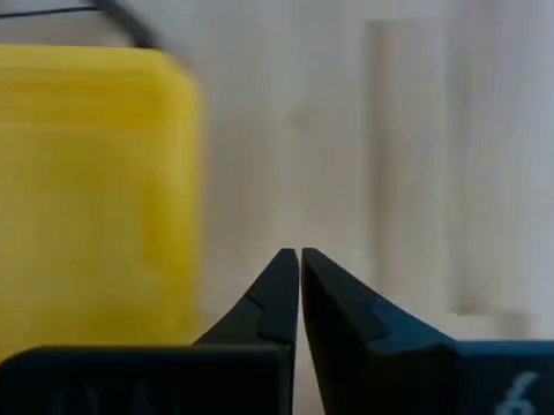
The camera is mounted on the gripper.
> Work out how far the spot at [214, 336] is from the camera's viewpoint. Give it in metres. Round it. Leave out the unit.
0.06
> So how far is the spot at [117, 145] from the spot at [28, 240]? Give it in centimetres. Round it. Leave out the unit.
7
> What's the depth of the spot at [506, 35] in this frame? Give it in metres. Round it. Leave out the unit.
0.19
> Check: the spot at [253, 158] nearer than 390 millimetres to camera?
yes
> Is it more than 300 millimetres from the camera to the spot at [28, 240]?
no
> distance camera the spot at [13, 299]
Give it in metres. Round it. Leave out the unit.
0.19
